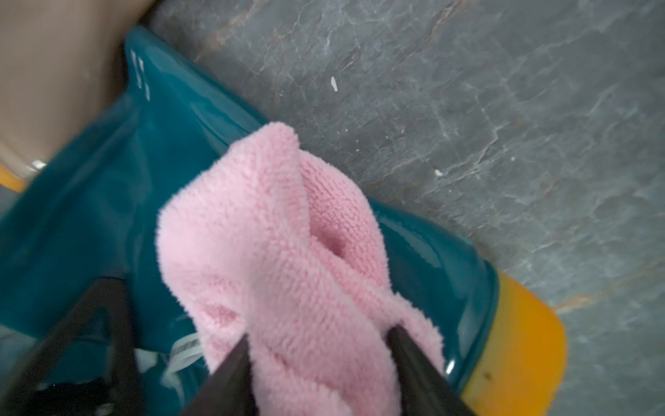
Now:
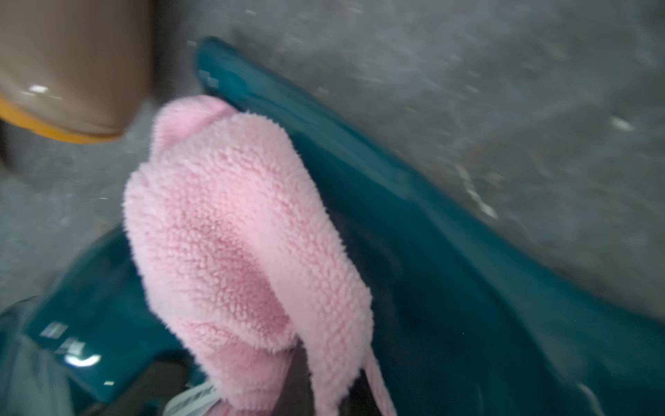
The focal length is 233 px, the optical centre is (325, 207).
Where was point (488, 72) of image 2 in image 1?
[366, 139]
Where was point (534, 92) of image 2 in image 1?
[392, 152]
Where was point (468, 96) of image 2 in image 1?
[356, 154]
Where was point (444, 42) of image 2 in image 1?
[339, 119]
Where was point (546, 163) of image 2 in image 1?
[402, 195]
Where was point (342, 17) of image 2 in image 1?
[274, 97]
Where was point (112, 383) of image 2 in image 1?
moved
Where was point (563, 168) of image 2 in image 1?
[412, 198]
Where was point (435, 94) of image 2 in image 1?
[337, 152]
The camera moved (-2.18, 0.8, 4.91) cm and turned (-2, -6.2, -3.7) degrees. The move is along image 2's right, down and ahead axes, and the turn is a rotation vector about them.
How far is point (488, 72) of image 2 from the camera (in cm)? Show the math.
Match in image 1: (366, 139)
Lens distortion: small, but non-square pixels can throw off triangulation
Estimated depth ≈ 9.4 cm
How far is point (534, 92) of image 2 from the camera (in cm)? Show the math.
Match in image 1: (392, 152)
Lens distortion: small, but non-square pixels can throw off triangulation
Estimated depth ≈ 8.9 cm
